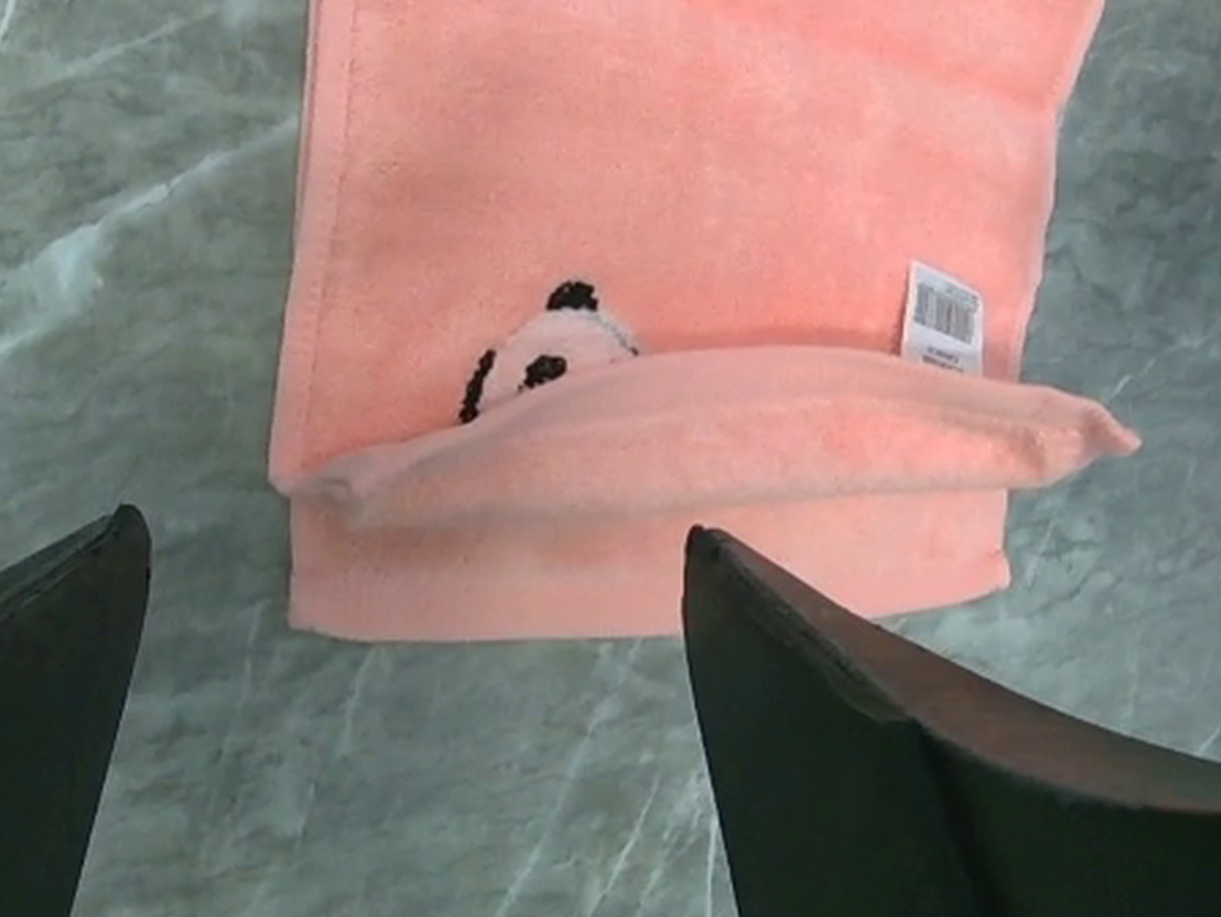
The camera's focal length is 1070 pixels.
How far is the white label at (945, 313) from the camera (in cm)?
34.5
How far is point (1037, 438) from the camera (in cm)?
33.8
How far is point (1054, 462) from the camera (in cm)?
34.4
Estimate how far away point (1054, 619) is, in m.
0.38
